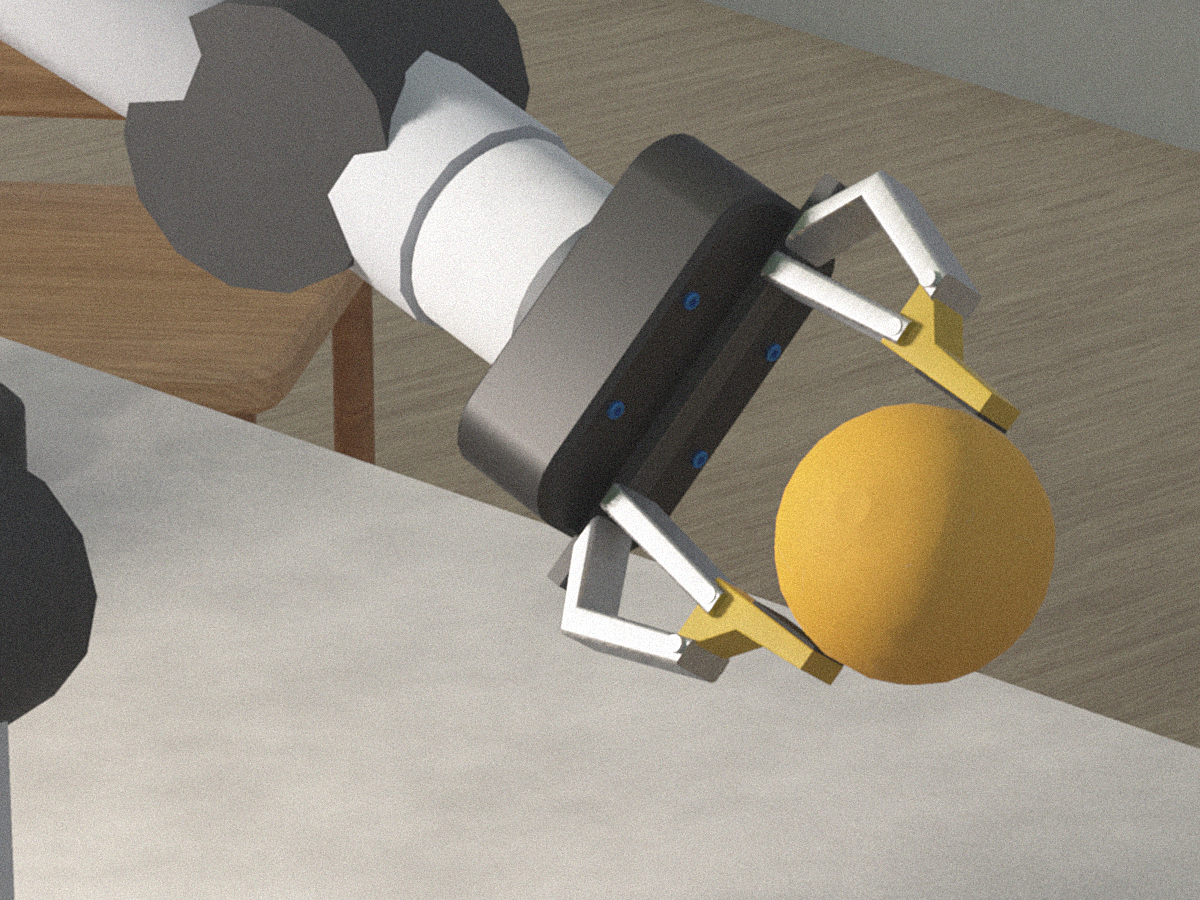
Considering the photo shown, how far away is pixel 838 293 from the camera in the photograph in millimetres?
1415

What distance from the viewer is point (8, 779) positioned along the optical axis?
5.078 ft

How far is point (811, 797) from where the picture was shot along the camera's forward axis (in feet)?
6.215

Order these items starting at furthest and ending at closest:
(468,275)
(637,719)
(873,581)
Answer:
(637,719)
(468,275)
(873,581)

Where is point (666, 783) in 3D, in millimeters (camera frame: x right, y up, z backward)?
(23, -114, -1907)

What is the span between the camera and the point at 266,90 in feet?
4.895

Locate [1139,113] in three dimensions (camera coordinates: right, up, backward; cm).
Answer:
(55.1, 34.4, -569.2)

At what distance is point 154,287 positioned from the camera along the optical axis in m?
3.557

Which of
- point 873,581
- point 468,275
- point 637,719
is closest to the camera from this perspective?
point 873,581

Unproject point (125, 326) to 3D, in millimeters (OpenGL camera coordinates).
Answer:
(-296, 77, -3475)

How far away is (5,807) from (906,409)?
0.313m

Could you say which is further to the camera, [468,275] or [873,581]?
[468,275]

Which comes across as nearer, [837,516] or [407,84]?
[837,516]

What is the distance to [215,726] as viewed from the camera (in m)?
1.960

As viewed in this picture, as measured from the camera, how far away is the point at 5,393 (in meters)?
2.214

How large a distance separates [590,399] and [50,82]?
237.5 centimetres

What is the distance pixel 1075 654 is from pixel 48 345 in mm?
1087

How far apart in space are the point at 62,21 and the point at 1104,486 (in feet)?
10.433

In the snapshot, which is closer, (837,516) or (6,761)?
(837,516)

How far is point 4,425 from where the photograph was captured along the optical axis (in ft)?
7.159

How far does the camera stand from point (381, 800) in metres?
1.893

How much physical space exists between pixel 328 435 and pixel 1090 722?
2.827 metres

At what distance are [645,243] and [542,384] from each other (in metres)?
0.045
